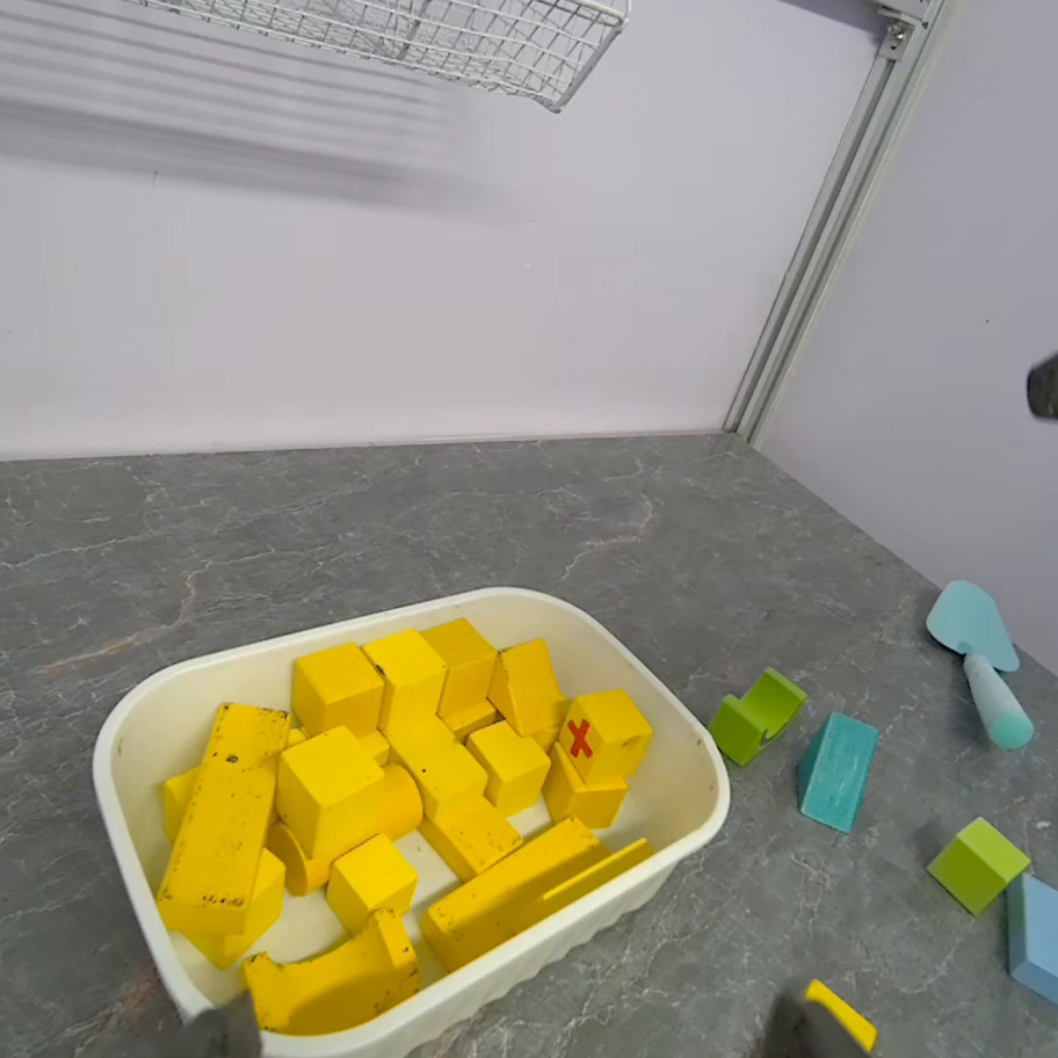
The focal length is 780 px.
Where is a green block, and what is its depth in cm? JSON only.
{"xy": [984, 861], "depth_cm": 40.2}
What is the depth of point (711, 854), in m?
0.40
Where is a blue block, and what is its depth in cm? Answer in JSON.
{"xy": [837, 765], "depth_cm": 43.9}
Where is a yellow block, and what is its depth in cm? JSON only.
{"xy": [210, 875], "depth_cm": 27.4}
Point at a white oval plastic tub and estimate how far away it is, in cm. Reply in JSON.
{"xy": [156, 725], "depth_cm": 31.1}
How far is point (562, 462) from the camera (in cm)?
71.1
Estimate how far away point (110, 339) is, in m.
0.53
